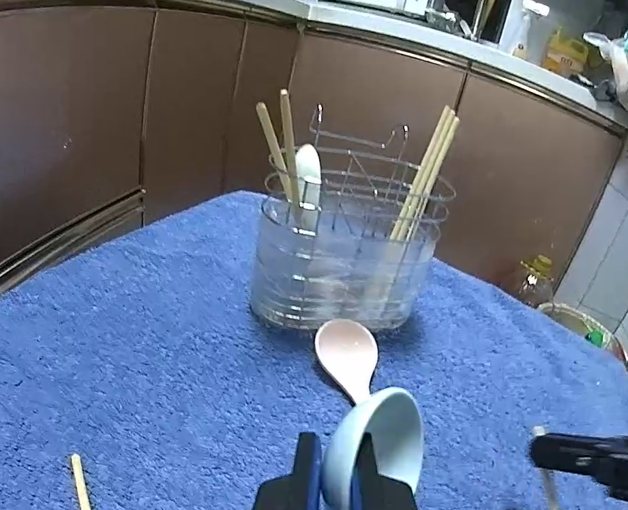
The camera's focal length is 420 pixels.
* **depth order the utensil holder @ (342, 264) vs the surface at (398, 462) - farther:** the utensil holder @ (342, 264)
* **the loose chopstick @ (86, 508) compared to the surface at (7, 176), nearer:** the loose chopstick @ (86, 508)
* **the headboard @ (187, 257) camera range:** no headboard in this image
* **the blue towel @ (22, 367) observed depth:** 25 cm
